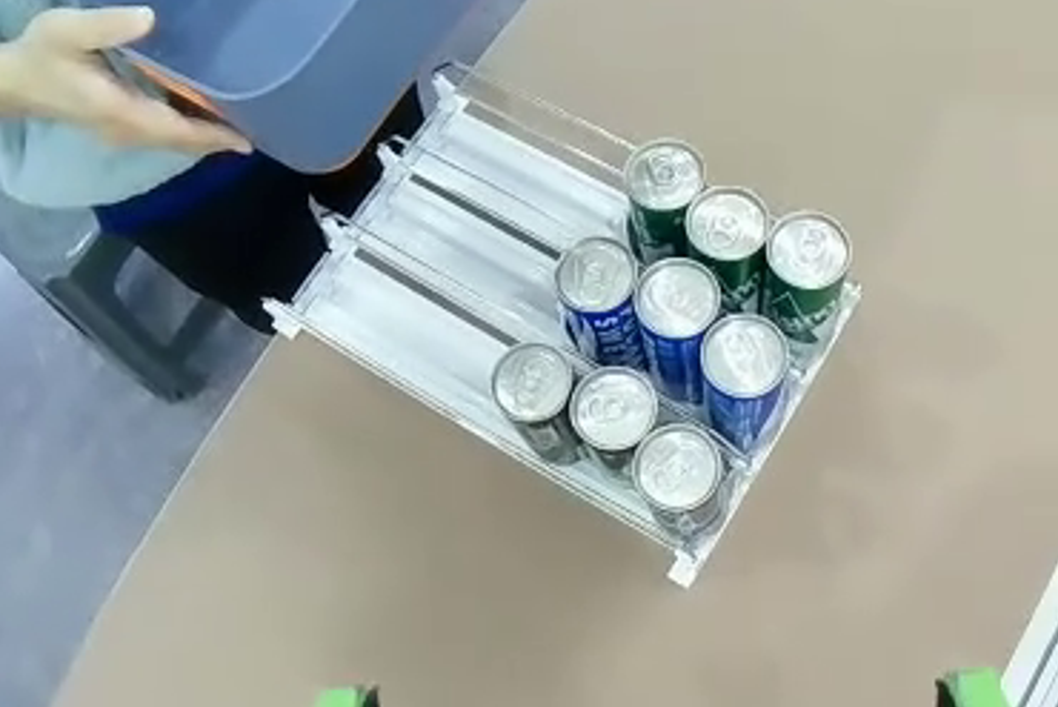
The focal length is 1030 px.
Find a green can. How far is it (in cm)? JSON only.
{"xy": [724, 224], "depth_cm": 62.1}
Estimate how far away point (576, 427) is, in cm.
60.2
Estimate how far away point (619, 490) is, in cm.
69.3
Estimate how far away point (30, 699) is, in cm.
157.0
